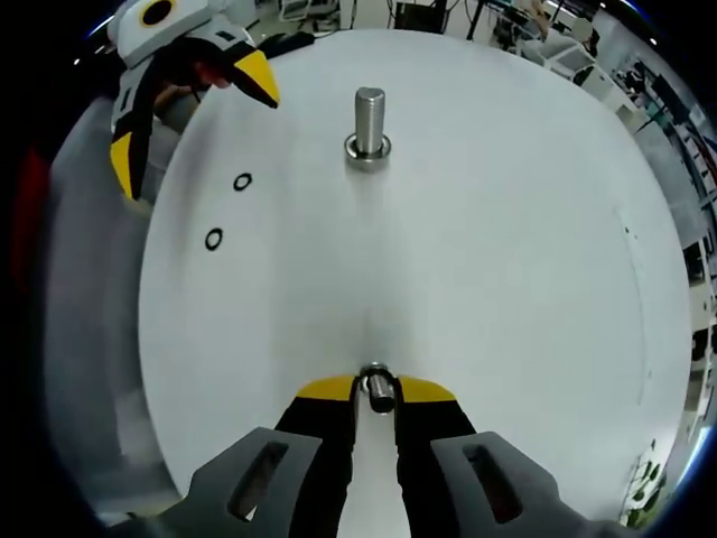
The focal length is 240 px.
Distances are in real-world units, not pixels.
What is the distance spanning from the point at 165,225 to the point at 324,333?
0.616 feet

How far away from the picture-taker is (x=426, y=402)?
0.080 m

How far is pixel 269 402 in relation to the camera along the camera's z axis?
13.0 cm

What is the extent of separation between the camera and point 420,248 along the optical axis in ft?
0.519

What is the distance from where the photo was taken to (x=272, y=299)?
0.485 ft

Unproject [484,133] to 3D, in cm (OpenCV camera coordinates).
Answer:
(12.1, -14.4, 19.2)

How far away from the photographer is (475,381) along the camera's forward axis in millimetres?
135

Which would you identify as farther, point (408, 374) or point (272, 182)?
point (272, 182)

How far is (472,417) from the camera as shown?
129mm

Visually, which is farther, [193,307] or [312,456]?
[193,307]

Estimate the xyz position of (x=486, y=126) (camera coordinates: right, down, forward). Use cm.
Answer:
(12.9, -16.0, 19.7)

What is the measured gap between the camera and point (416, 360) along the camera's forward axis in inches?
5.49

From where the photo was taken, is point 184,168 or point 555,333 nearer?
point 555,333

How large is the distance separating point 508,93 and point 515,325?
1.068 ft

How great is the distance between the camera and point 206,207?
0.546 feet

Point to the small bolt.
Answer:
(381, 390)

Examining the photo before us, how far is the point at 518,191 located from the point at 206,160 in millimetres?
303

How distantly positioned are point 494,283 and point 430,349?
66mm
